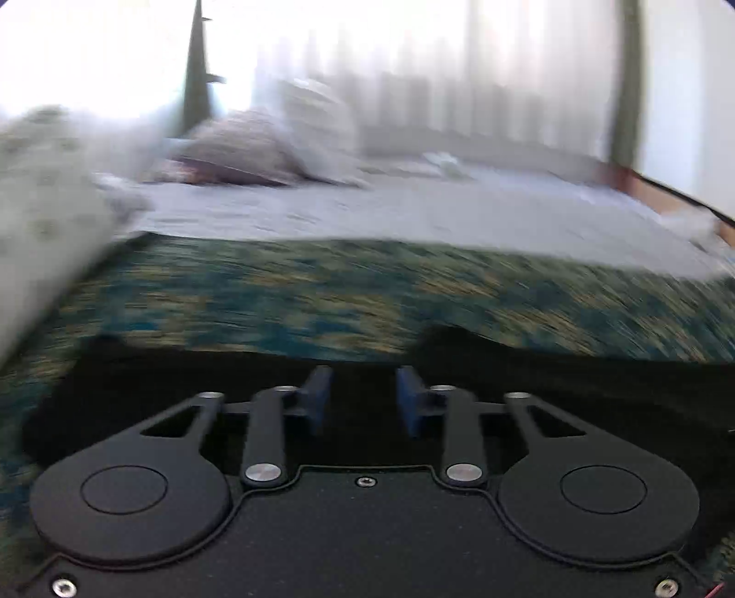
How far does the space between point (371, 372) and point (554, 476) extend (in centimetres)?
21.3

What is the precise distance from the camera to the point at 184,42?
1.11 meters

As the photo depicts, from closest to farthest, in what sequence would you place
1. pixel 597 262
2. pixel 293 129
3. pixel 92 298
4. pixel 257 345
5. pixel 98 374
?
1. pixel 98 374
2. pixel 257 345
3. pixel 92 298
4. pixel 597 262
5. pixel 293 129

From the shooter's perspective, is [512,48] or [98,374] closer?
[98,374]

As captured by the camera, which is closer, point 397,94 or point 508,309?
point 508,309

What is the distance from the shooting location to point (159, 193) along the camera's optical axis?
36.66 inches

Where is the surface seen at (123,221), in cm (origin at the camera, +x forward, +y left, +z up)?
(69.0, 60.5, 17.1)

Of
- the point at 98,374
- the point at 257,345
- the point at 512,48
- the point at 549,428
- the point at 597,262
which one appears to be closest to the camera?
the point at 549,428

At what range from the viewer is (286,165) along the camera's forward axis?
953mm

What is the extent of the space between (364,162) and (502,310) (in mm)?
1039

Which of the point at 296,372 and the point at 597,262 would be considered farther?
the point at 597,262

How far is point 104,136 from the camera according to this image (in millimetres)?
940

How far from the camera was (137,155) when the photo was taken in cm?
117.5

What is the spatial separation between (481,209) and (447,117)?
0.87 meters

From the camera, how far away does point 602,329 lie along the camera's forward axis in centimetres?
36.6

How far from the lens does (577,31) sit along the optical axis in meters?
1.10

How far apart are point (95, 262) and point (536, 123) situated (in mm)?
1781

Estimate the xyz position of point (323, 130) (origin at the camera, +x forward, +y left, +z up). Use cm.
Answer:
(91.3, 12.2, 46.0)

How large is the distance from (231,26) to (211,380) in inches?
70.11

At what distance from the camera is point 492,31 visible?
118.9 centimetres

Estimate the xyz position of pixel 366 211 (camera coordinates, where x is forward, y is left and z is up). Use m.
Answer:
(0.726, -0.002, 0.168)

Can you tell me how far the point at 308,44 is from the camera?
1.30 metres

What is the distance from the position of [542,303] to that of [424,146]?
1278mm
